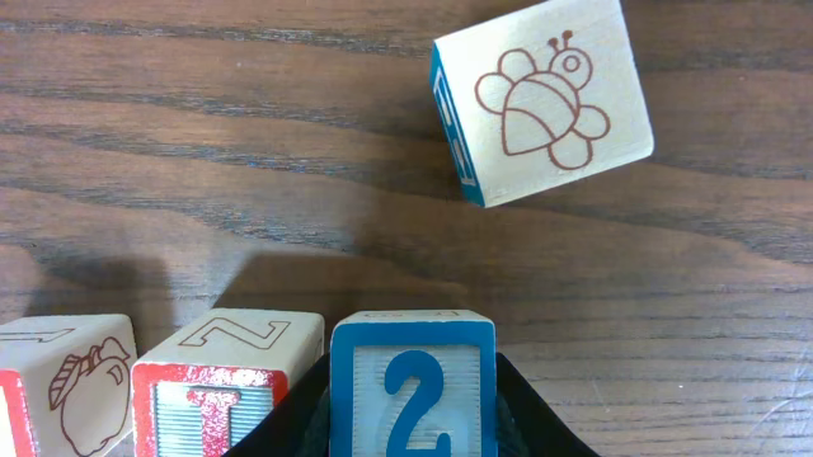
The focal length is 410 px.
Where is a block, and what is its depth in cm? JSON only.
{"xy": [413, 362], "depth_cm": 7.5}
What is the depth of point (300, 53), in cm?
9.6
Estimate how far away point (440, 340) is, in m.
0.076
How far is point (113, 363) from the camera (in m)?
0.099
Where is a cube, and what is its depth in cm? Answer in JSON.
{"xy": [212, 378], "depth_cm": 7.5}
